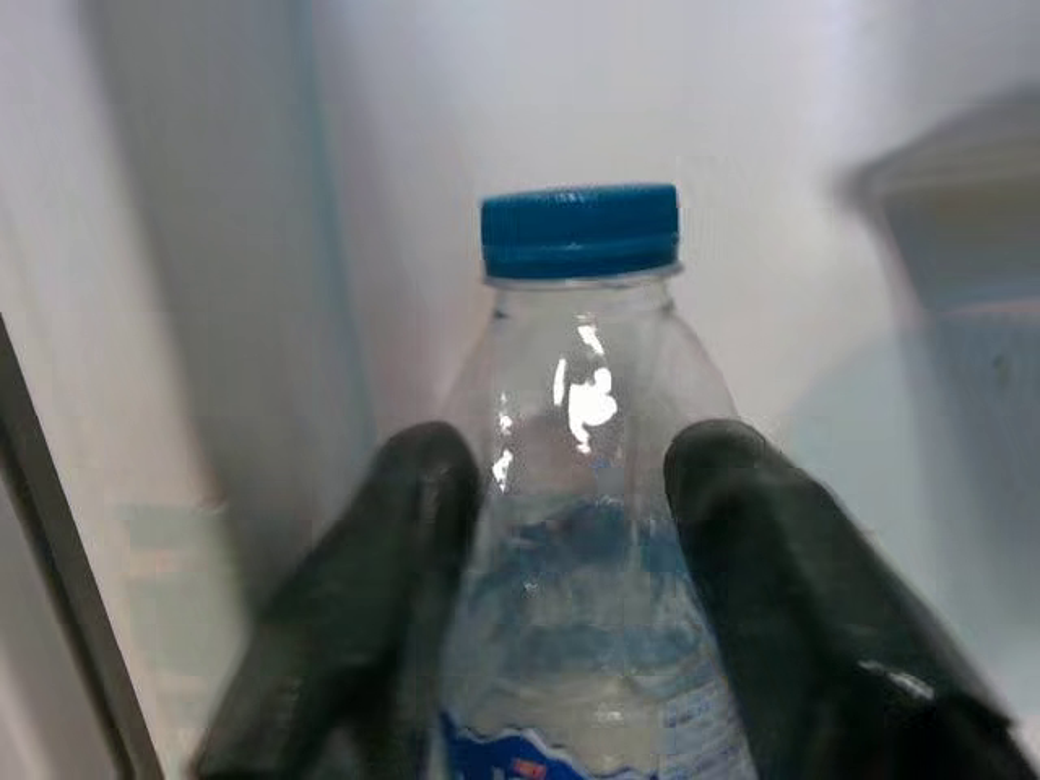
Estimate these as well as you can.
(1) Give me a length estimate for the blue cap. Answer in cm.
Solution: 2.9
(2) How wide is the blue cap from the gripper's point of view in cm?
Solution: 1.2
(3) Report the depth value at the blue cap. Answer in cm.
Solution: 8.9
